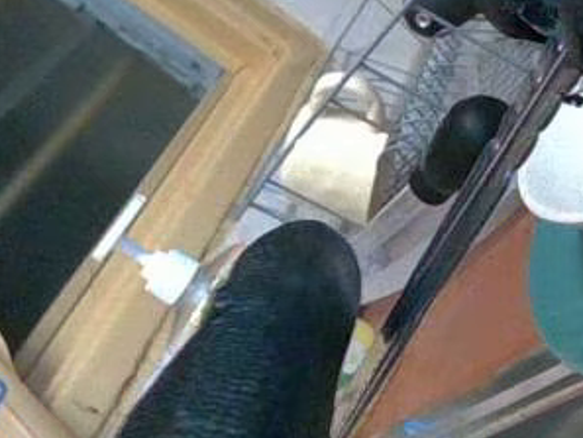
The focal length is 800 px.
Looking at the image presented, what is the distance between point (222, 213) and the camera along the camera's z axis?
2.171ft

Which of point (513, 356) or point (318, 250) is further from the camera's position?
point (513, 356)

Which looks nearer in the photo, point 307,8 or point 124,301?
point 124,301

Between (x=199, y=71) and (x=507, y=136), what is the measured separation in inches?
29.36

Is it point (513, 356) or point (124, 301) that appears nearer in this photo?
point (513, 356)

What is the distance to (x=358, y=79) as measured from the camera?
1.869 feet

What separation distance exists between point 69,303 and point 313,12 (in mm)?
391

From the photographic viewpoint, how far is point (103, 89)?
76.5 centimetres

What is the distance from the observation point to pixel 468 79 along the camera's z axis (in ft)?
2.011

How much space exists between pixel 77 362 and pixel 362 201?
0.221m

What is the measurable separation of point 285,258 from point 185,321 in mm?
379

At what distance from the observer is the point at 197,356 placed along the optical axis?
0.235ft

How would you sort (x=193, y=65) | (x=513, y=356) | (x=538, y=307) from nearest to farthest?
(x=538, y=307) → (x=513, y=356) → (x=193, y=65)

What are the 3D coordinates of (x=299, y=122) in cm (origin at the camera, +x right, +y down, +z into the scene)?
(0.7, -7.1, 59.5)

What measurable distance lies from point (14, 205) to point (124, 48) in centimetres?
20.9

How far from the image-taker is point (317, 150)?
0.563 metres

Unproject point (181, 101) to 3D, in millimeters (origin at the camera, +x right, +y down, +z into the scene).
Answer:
(-104, -114, 795)

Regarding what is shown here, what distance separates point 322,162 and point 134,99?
27.6cm

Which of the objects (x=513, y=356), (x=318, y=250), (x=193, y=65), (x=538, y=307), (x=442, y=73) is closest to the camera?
(x=318, y=250)

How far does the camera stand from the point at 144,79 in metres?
0.789

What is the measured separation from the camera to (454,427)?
14.48 inches

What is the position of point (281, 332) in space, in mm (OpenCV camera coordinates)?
(-1, 11, 76)

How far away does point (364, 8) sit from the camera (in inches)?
32.53
